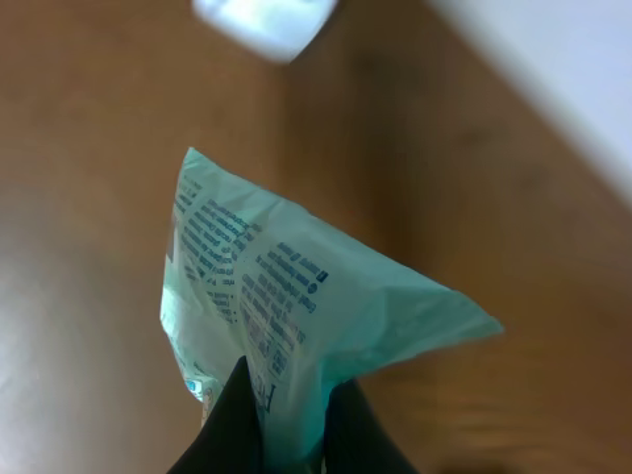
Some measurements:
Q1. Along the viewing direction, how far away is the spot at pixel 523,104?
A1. The camera is 46.0 cm from the spot at pixel 523,104.

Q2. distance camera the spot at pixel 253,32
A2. I'd estimate 31.9 cm.

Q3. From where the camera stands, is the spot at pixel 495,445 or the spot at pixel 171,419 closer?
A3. The spot at pixel 171,419, I think.

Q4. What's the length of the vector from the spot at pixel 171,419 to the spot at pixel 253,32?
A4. Roughly 30.8 cm in a straight line.

